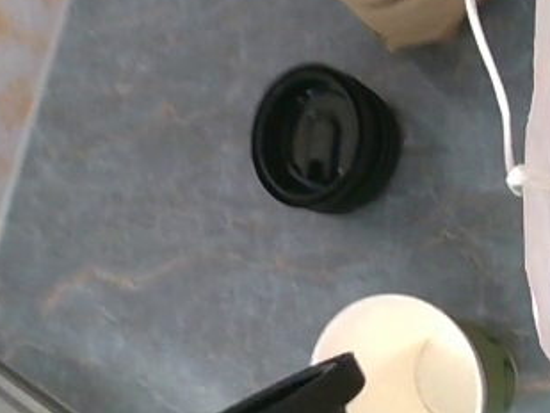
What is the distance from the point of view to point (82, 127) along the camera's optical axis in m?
0.652

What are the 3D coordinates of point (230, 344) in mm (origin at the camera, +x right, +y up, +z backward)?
(-33, -103, -517)

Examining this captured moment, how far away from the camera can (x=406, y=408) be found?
0.401 meters

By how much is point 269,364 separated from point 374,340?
13.9 centimetres

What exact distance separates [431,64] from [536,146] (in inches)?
12.31

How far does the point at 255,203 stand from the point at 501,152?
0.185 meters

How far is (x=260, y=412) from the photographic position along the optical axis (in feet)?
0.487

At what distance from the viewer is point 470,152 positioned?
1.425 feet

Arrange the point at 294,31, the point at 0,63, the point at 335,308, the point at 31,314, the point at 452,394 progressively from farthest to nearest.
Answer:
the point at 0,63, the point at 31,314, the point at 294,31, the point at 335,308, the point at 452,394

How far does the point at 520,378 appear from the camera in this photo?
15.57 inches

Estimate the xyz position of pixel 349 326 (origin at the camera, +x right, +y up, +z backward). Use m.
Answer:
(0.038, -0.061, -0.350)

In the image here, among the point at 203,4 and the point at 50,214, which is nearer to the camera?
the point at 203,4

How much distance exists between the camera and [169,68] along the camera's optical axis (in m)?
0.598

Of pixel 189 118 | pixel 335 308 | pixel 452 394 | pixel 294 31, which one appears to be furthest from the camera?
pixel 189 118

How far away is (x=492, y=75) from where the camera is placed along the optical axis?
16.54 inches

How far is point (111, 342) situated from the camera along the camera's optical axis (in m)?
0.587

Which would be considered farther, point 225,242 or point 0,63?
point 0,63

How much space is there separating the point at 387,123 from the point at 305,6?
0.472ft

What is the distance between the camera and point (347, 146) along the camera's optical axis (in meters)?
0.430

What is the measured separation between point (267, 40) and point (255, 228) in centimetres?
14.7

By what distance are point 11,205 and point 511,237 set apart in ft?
1.623

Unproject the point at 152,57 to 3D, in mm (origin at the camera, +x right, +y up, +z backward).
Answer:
(-107, 130, -613)

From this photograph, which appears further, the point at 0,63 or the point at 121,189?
the point at 0,63
